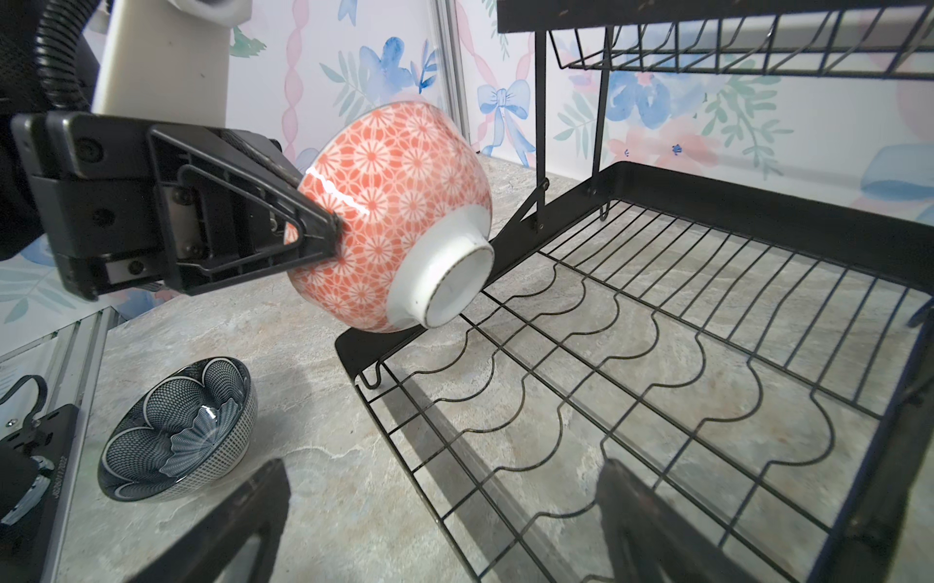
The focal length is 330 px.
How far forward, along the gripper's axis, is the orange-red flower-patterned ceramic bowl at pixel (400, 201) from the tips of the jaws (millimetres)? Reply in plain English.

Only counting the approach direction, the orange-red flower-patterned ceramic bowl at pixel (400, 201) is forward of the fingertip plane by 68 millimetres.

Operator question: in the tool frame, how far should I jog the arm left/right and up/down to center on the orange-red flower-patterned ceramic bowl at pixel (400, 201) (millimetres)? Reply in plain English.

The sideways and vertical offset from the gripper's axis to the orange-red flower-patterned ceramic bowl at pixel (400, 201) is 20 millimetres to the left and 60 millimetres up.

